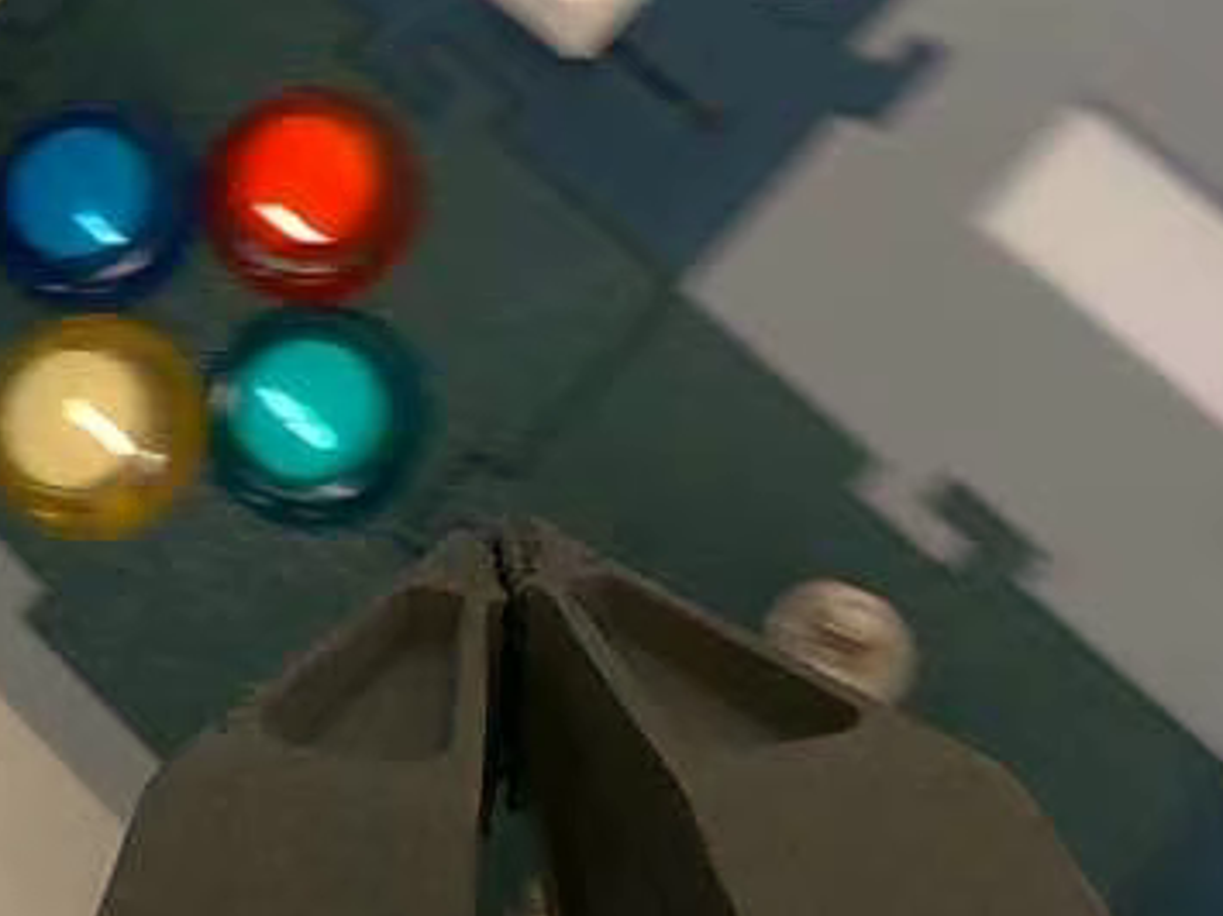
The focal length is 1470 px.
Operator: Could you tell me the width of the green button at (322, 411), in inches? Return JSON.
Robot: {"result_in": 1.2}
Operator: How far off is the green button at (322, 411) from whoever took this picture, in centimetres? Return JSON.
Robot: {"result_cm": 20.7}
